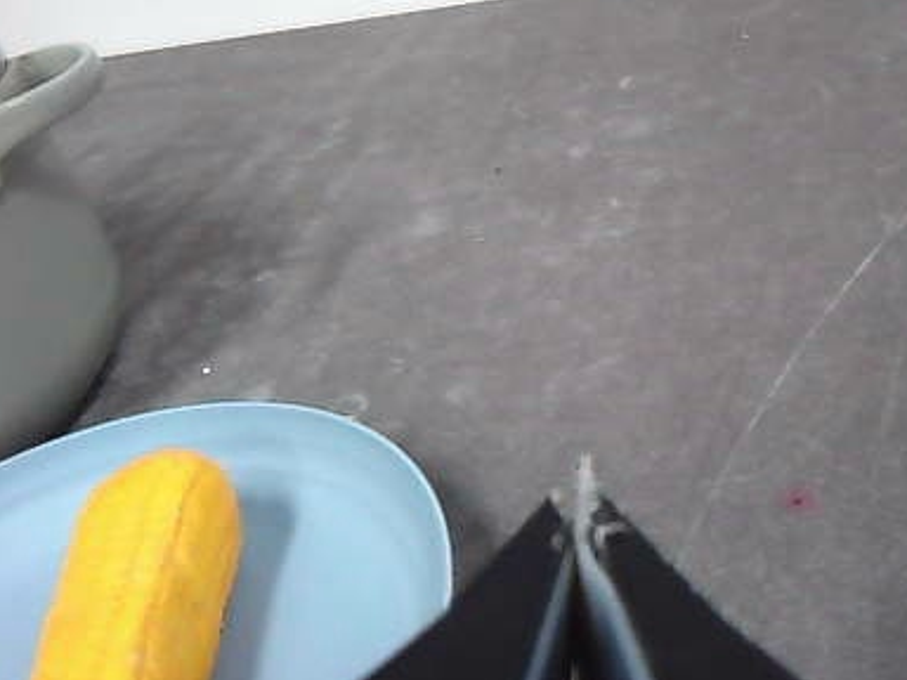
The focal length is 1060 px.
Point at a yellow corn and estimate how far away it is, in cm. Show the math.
Location: (152, 556)
Edge pixels: (60, 582), (220, 626)
Size in the image = √((220 − 60)² + (626 − 582)²) = 166 px
True size ≈ 4.0 cm
Distance = focal length × true size ÷ size in the image = 1060 × 4.0 ÷ 166 = 25.5 cm
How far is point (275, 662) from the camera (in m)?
0.279
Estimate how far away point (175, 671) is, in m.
0.252
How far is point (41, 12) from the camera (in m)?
0.821
